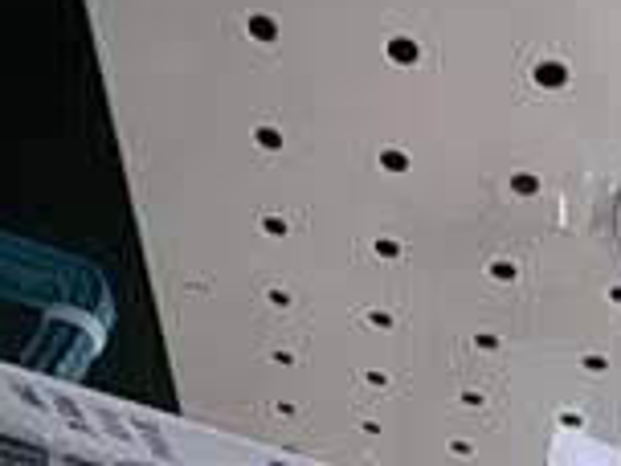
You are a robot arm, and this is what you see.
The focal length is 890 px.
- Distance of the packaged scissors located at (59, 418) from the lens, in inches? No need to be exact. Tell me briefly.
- Somewhere near 5 inches.
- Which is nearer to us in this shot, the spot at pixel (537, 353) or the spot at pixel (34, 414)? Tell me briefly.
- Looks like the spot at pixel (34, 414).
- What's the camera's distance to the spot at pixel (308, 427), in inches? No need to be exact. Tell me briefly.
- The depth is 12 inches.
